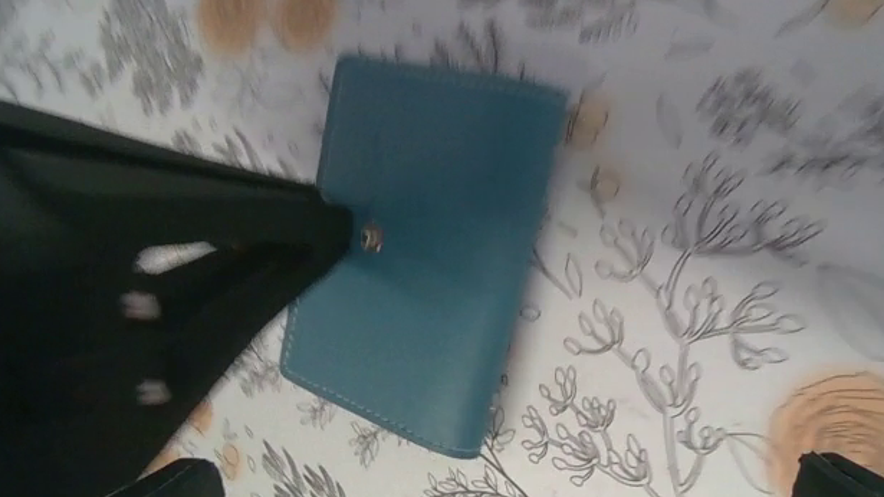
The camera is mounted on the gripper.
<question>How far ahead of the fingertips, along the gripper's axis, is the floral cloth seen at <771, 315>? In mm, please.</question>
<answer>59</answer>
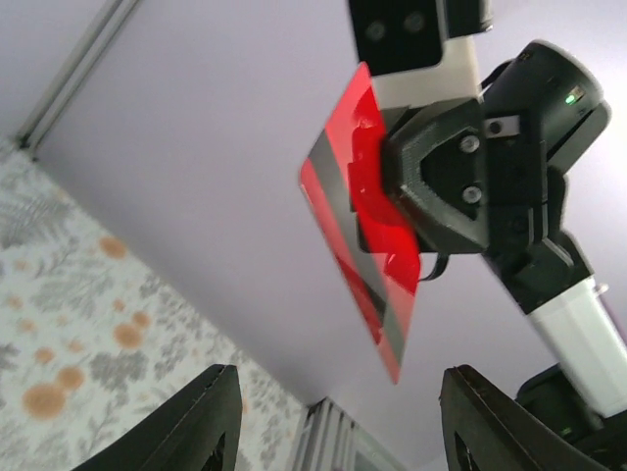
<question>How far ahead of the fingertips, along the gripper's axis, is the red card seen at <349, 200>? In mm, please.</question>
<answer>29</answer>
